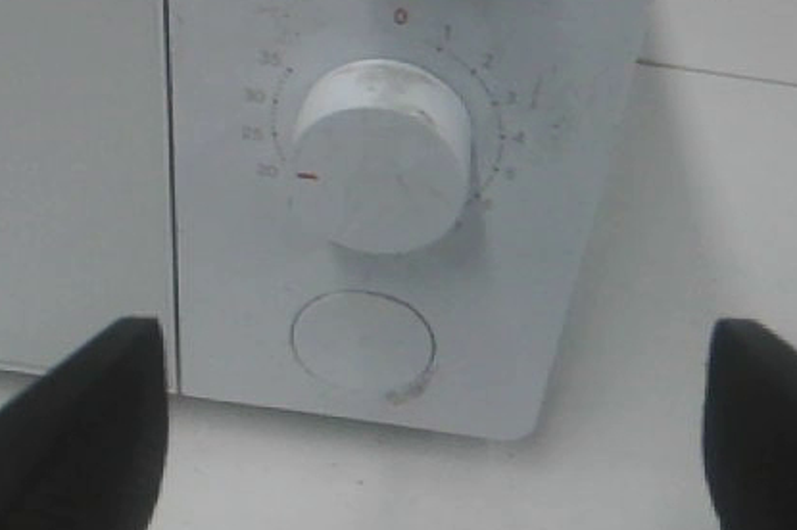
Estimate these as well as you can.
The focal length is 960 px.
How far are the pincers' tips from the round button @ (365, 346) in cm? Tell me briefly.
I'd put it at 12.2 cm.
